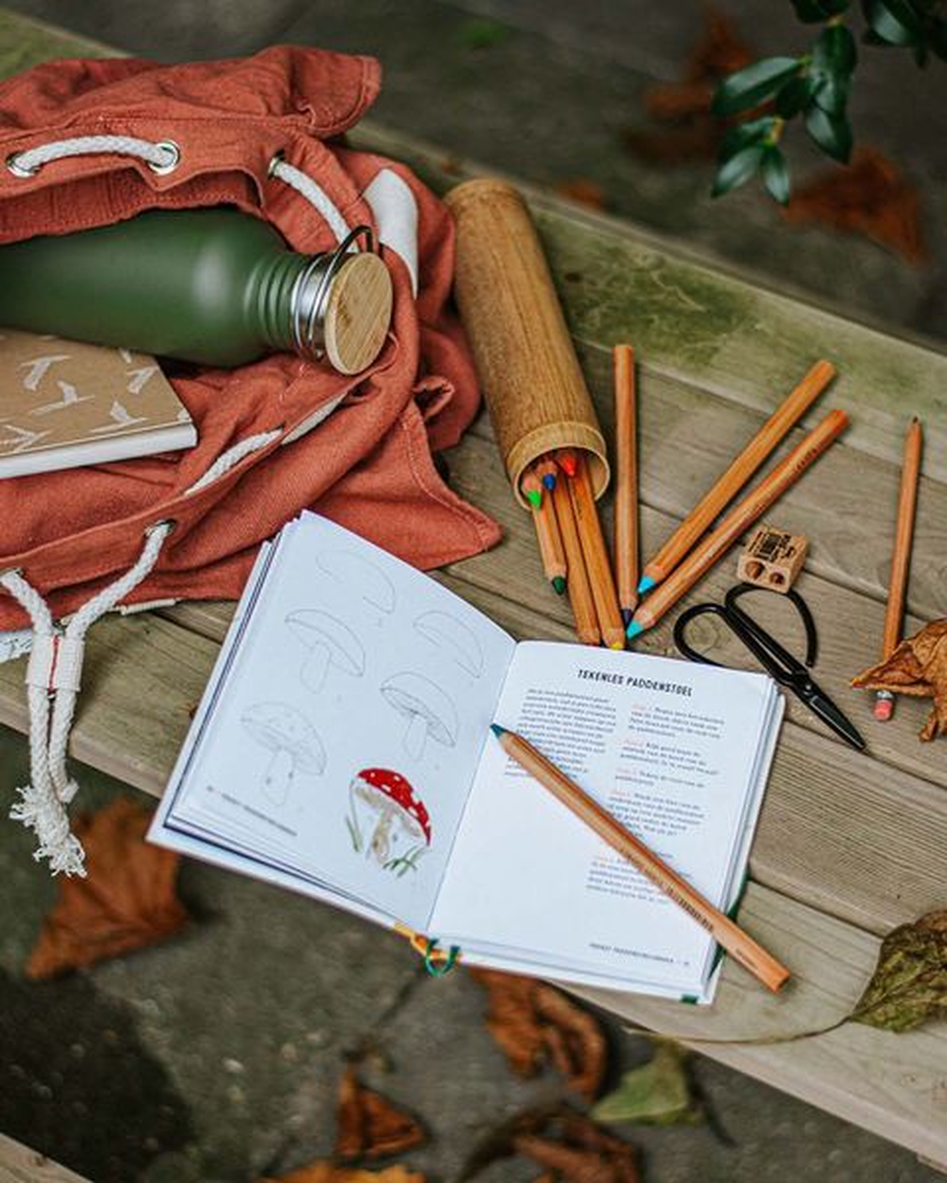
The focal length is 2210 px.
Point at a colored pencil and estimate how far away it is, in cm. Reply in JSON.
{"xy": [902, 558], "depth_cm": 115.9}
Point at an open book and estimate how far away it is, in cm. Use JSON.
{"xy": [435, 785], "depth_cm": 105.4}
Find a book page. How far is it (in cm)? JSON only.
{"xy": [344, 724], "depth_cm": 104.6}
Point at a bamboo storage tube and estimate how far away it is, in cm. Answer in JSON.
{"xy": [521, 334], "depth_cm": 119.7}
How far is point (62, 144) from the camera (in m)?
1.102
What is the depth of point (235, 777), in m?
0.998
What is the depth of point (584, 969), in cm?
101.0
